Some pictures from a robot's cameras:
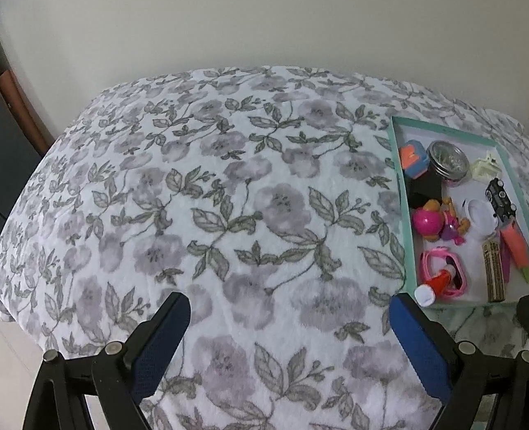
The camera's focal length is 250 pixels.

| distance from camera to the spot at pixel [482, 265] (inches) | 8.9 |
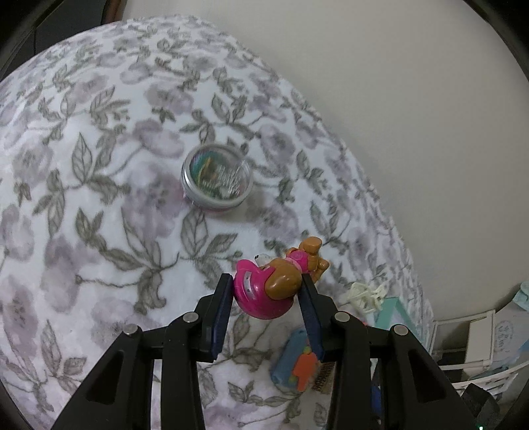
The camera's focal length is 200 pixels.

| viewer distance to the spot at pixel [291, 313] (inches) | 8.4 |
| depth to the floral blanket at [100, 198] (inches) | 5.5 |
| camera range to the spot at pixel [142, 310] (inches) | 5.4 |
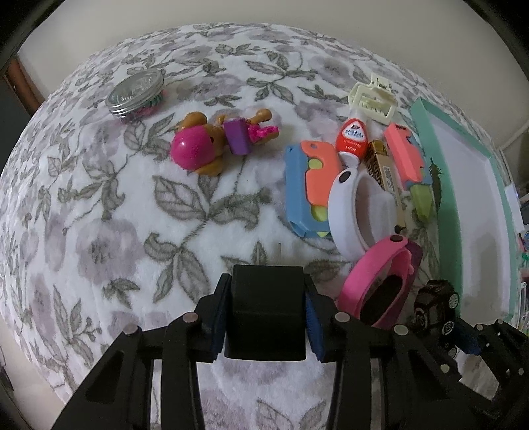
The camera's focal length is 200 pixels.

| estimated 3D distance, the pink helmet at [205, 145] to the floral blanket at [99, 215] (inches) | 4.4 |
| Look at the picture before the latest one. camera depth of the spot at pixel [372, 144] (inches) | 14.9 |
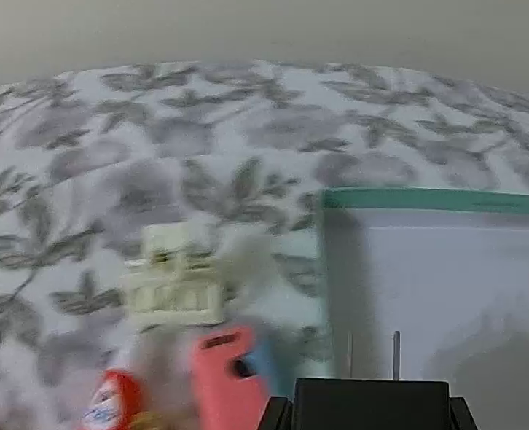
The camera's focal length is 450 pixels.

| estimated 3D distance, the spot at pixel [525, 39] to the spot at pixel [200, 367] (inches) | 16.9 |
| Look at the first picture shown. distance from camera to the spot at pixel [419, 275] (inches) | 9.4 |
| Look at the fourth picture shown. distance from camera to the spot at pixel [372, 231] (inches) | 10.8 |
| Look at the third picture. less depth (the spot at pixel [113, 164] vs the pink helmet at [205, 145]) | pink helmet at [205, 145] |
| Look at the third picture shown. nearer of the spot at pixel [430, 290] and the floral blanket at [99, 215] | spot at pixel [430, 290] |
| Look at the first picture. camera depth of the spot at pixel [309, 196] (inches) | 12.4 |
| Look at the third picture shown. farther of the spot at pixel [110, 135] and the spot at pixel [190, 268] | spot at pixel [110, 135] |
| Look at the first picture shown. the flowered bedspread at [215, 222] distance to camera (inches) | 12.3 |
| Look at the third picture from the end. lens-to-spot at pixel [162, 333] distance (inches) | 2.9 |
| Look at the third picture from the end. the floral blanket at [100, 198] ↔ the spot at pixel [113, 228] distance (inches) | 1.3 |
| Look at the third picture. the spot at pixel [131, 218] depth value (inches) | 5.3 |
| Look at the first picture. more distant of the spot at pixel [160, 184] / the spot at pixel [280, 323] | spot at pixel [160, 184] |
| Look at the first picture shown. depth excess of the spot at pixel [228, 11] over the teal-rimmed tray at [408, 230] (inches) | 7.9 |
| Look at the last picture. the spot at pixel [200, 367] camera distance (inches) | 8.1 |
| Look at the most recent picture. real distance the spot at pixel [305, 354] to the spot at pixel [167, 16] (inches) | 13.7 |
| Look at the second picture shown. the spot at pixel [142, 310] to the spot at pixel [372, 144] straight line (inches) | 19.3 |
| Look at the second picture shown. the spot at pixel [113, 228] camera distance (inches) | 5.6 |
